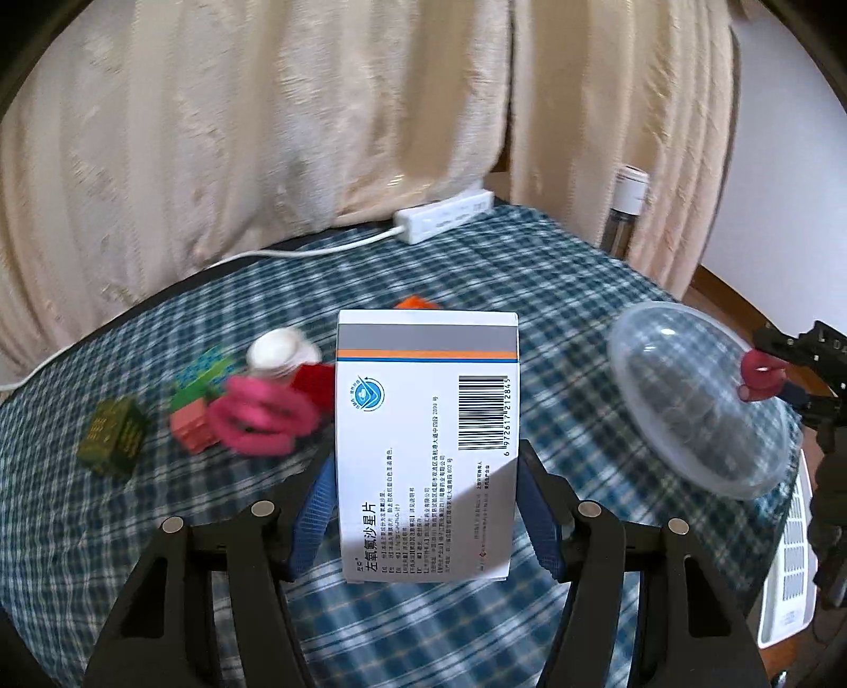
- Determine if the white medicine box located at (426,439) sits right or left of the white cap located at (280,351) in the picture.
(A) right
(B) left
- A
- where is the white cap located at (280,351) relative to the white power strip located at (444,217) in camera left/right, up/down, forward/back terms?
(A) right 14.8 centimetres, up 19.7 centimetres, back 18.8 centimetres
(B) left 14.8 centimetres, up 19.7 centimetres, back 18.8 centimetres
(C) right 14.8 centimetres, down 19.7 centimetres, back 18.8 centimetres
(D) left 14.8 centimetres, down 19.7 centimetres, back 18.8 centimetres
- D
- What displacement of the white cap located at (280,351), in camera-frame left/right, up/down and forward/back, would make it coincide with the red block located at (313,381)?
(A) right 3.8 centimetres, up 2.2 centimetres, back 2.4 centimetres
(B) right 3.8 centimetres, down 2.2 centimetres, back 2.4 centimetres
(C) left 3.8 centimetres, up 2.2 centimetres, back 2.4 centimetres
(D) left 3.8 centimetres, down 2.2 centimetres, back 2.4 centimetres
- B
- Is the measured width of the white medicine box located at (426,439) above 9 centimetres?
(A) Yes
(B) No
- B
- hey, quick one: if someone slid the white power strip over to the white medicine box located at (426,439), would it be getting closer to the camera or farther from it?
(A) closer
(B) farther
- A
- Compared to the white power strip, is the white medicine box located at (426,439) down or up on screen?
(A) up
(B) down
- B
